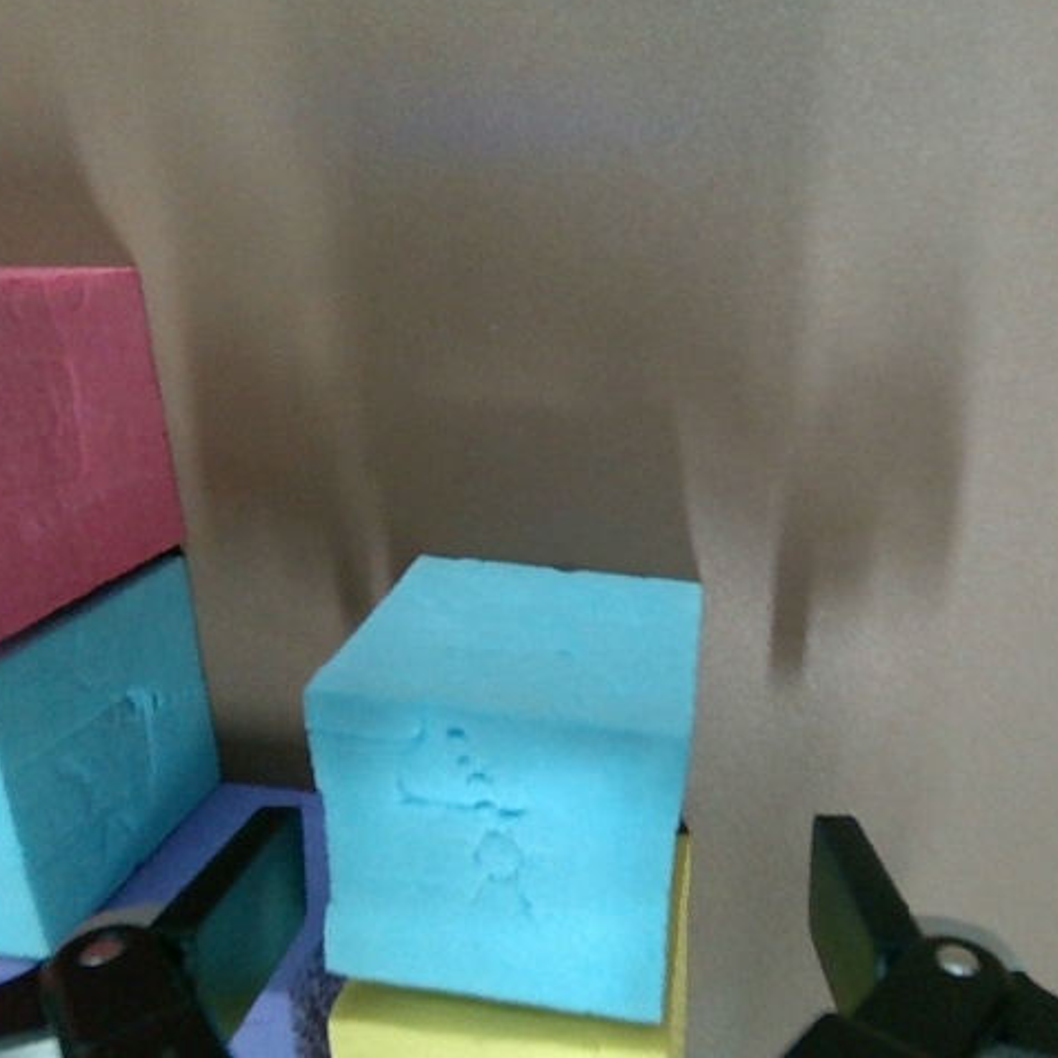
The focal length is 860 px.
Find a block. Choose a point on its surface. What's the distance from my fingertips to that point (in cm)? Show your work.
Where the fingertips would meet: pixel (559, 859), depth ≈ 16.4 cm
Block: pixel (507, 803), depth ≈ 13.3 cm
Forward = object depth − fingertip depth = 13.3 − 16.4 = -3.1 cm
Right of the fingertips ≈ -0.6 cm
Down from the fingertips ≈ -2.1 cm
Distance = √(forward² + right² + down²) = √((-3.1)² + (-0.6)² + (-2.1)²) = 3.8 cm
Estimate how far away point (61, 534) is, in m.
0.16
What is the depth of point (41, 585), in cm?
15.3
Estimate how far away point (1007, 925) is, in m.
0.20
